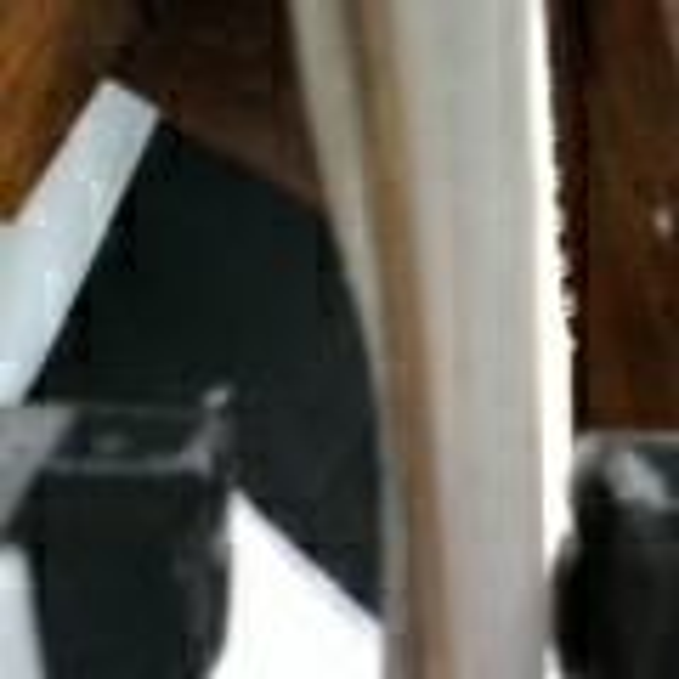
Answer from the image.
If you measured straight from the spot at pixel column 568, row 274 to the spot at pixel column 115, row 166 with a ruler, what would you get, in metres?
About 0.289 metres apart.
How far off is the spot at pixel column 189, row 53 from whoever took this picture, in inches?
Approximately 13.9 inches.
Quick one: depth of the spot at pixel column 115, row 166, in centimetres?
48.9 centimetres from the camera.
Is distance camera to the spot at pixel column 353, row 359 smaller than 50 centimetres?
No
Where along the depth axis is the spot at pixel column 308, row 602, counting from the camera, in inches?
The spot at pixel column 308, row 602 sits about 11.3 inches away.
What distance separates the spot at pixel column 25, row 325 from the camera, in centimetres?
About 47.0 centimetres.
